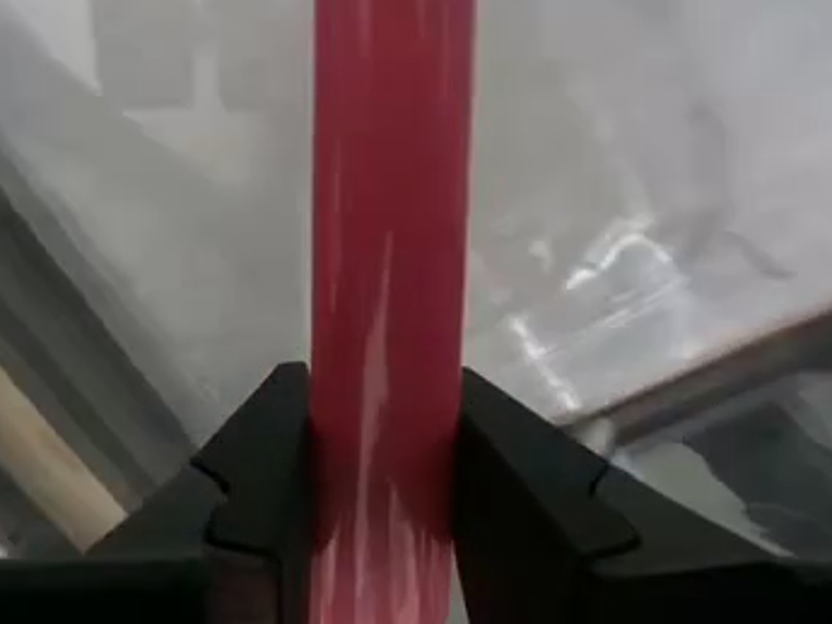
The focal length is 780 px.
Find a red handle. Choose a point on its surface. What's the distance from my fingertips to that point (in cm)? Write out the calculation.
Where the fingertips would meet: pixel (376, 405), depth ≈ 11.0 cm
Red handle: pixel (396, 10), depth ≈ 7.0 cm
Forward = object depth − fingertip depth = 7.0 − 11.0 = -4.0 cm
Right of the fingertips ≈ -0.2 cm
Down from the fingertips ≈ -4.2 cm
Total distance = √(forward² + right² + down²) = √((-4.0)² + (-0.2)² + (-4.2)²) = 5.8 cm
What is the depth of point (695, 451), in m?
0.265
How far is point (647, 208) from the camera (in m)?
0.216
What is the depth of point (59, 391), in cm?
22.8
